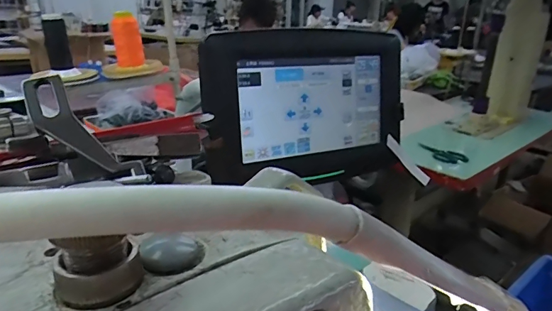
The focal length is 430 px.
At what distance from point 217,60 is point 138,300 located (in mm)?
275

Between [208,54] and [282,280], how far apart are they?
27.0cm

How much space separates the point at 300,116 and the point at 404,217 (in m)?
1.243

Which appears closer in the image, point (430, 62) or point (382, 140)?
point (382, 140)

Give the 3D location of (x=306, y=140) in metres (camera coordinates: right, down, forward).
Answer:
(0.027, -0.013, 0.386)

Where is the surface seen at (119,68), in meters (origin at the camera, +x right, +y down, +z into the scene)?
(-0.320, -0.178, 0.876)

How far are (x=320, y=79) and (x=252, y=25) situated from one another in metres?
1.665

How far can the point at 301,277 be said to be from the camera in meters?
0.100

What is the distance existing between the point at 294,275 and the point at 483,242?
2067 mm

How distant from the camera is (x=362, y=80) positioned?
16.03 inches

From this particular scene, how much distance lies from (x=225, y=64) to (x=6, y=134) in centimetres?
19.5

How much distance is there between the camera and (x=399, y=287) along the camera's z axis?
711 millimetres

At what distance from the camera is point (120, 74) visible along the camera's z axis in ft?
2.786

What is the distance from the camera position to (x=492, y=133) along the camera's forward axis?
1.558m

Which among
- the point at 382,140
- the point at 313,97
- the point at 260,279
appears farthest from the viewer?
the point at 382,140

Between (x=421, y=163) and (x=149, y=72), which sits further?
(x=421, y=163)

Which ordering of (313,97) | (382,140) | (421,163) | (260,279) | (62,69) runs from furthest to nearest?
(421,163) → (62,69) → (382,140) → (313,97) → (260,279)

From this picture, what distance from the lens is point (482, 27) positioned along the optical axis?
2025 millimetres

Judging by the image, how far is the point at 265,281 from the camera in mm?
97

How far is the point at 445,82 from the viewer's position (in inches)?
81.81

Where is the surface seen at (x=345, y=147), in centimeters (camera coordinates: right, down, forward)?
(6.6, -0.8, 40.9)

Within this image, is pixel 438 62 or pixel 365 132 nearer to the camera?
pixel 365 132

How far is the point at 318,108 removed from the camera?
0.389m
